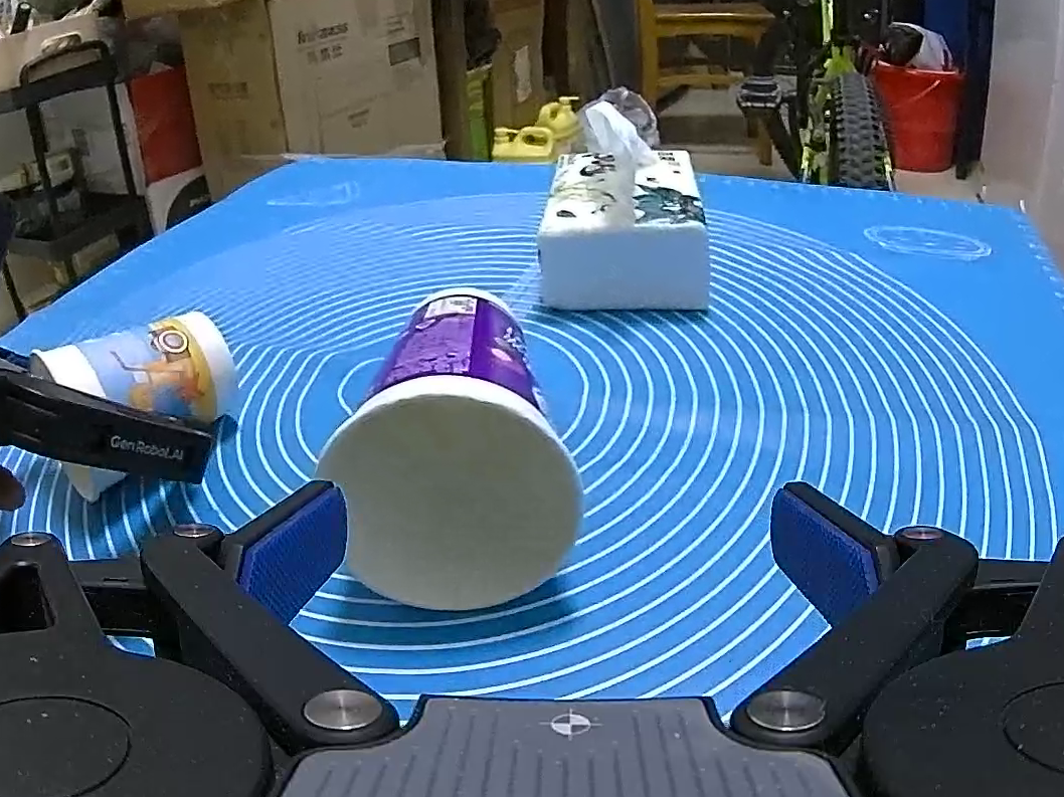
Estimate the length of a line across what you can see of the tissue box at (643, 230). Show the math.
True size ≈ 8.5 cm
Edges: (539, 230), (706, 230)
Size in pixels = 706 − 539 = 167 px
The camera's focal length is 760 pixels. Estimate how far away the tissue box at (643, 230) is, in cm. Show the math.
Depth = focal length × true size / size in pixels = 760 × 8.5 / 167 = 38.7 cm
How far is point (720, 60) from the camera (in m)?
2.214
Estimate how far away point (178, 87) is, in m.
1.115
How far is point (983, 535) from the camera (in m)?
0.239
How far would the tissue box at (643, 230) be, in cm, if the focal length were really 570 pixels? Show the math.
Depth = focal length × true size / size in pixels = 570 × 8.5 / 167 = 29.0 cm
